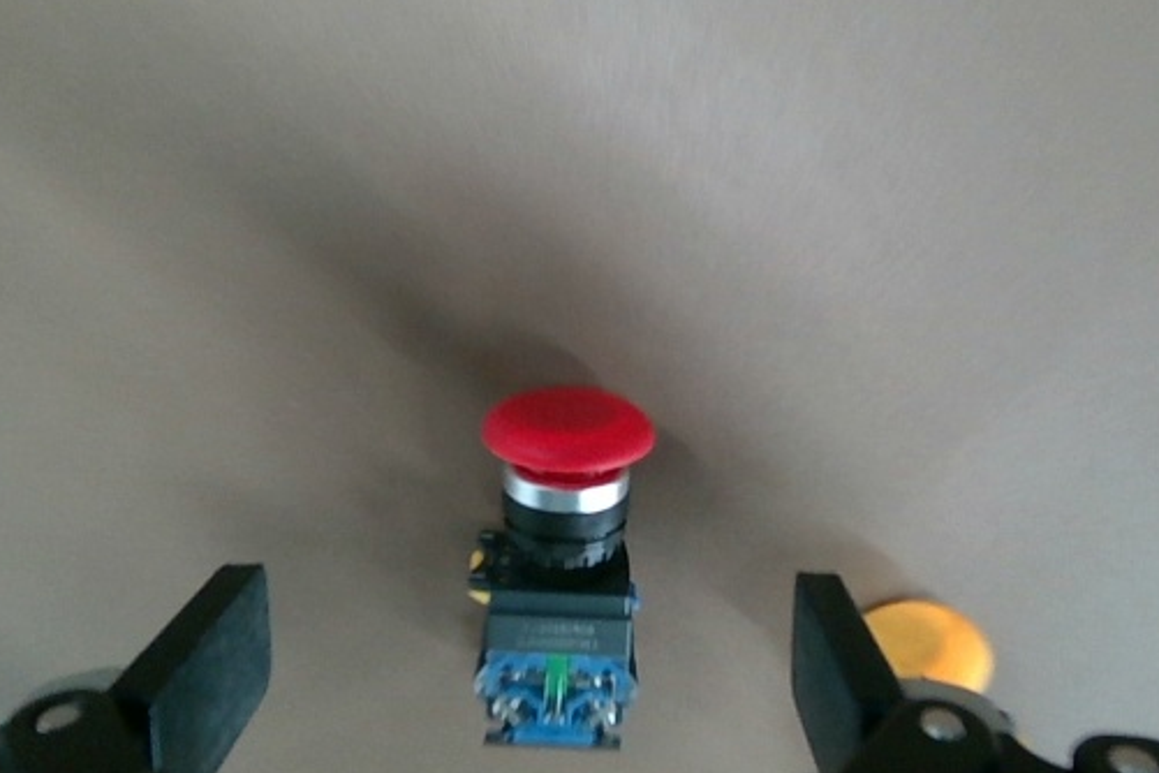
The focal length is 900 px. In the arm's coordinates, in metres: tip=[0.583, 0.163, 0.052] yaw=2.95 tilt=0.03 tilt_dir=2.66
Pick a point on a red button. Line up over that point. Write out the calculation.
Red button: at (563, 436)
Spot straight below the gripper: (542, 533)
Gap right in the picture: about 0.005 m
Gap up in the picture: about 0.021 m
Picture right, in the arm's axes = (cos(yaw), sin(yaw)) = (cos(2.95), sin(2.95)) = (-0.982, 0.190)
Picture up, in the arm's axes = (-sin(yaw), cos(yaw)) = (-0.190, -0.982)
Move = gap right * picture right + gap up * picture up = 0.005 * (-0.982, 0.190) + 0.021 * (-0.190, -0.982) = (-0.009, -0.020) m
Goal = tip + move = (0.583, 0.163) + (-0.009, -0.020) = (0.574, 0.143) m
Length of the move = sqrt((-0.009)^2 + (-0.020)^2) = 0.022 m
Lined up to begin with (within 0.02 m)? 0.022 >= 0.02, so no
